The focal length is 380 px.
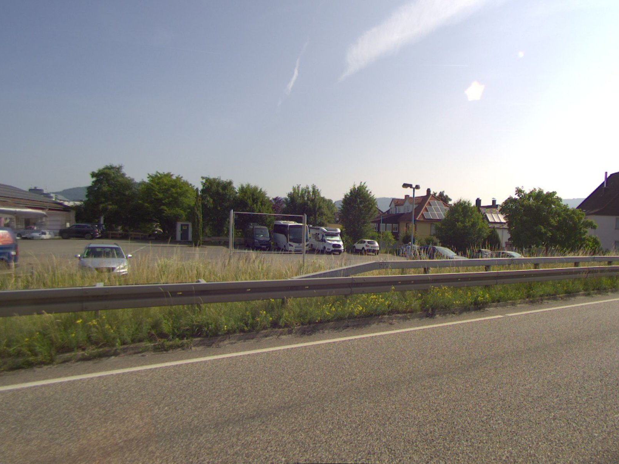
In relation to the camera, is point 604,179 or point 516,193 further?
point 604,179

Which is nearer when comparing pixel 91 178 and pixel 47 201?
pixel 47 201

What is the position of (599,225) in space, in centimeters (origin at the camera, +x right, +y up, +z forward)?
(3888, 89, 4855)

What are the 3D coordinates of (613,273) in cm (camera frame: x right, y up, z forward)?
(951, -125, 1130)

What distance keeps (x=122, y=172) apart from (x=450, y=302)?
2283 inches

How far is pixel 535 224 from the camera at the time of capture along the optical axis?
2368 centimetres

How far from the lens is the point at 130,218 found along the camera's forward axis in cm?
5407

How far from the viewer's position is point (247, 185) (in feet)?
169

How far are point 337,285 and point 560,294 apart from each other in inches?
257

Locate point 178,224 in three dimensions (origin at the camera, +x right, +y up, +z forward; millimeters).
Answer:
(-17322, 948, 52073)

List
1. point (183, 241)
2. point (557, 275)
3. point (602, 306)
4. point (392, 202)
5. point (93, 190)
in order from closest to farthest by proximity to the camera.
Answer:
point (602, 306) → point (557, 275) → point (183, 241) → point (93, 190) → point (392, 202)

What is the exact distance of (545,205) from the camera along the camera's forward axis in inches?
991

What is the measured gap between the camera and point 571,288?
9883 mm

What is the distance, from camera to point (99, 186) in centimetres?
5311

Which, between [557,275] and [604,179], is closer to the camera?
[557,275]

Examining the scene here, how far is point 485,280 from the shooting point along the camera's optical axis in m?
8.42

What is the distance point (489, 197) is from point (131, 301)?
79.8 m

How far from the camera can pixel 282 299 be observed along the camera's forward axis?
642 centimetres

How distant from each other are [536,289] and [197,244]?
37.6 metres

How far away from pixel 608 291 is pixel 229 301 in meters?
10.4

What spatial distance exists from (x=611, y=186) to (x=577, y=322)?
57.3 meters

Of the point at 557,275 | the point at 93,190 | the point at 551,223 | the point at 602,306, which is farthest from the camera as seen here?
the point at 93,190

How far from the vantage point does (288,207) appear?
48.3 m
